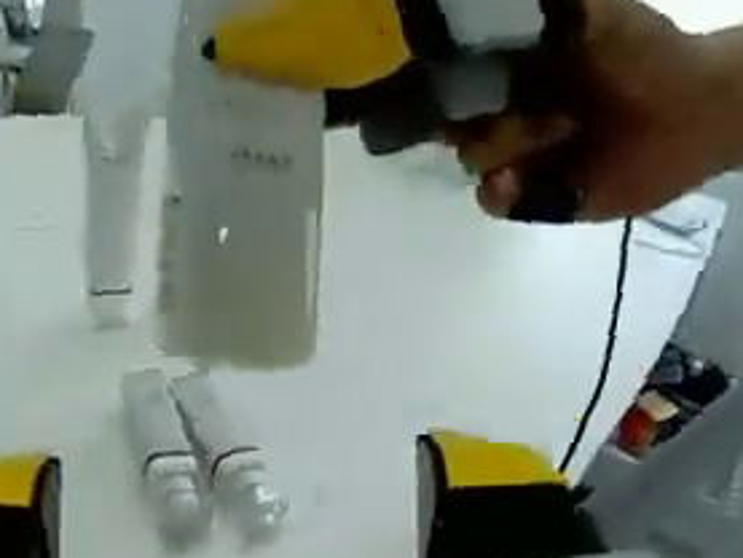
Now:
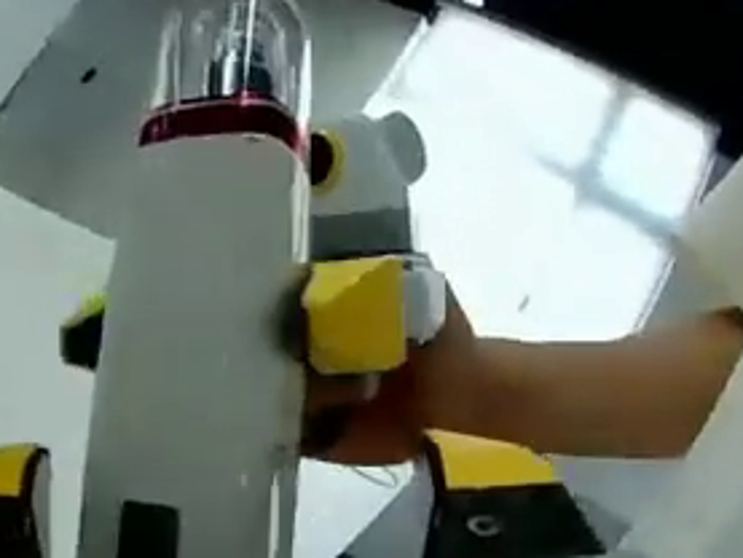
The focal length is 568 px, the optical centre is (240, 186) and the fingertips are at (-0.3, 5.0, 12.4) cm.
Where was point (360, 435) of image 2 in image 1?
[603, 189]
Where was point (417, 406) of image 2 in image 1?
[645, 138]
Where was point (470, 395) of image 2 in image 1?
[696, 104]
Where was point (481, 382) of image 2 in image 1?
[697, 84]
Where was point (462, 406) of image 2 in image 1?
[696, 119]
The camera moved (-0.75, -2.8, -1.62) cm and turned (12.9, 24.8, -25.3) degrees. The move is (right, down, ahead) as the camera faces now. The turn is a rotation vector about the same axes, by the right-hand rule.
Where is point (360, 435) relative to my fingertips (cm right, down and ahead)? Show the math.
Same point in image 1: (603, 189)
Lens distortion: too large to triangulate
Depth ≈ 23.4 cm
Right of the camera ≈ 5.4 cm
Down from the camera ≈ 11.3 cm
From the fingertips = (right, down, depth) − fingertips = (5.4, 11.3, 23.4) − (-0.3, 5.0, 12.4) = (5.7, 6.3, 11.0) cm
Would closing now pinch that exact spot? no
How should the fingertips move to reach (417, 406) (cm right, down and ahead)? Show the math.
Same point in image 1: (645, 138)
Lens distortion: too large to triangulate
Depth ≈ 23.7 cm
Right of the camera ≈ 8.1 cm
Down from the camera ≈ 10.1 cm
From the fingertips = (right, down, depth) − fingertips = (8.1, 10.1, 23.7) − (-0.3, 5.0, 12.4) = (8.4, 5.1, 11.3) cm
Would closing now pinch that exact spot? no
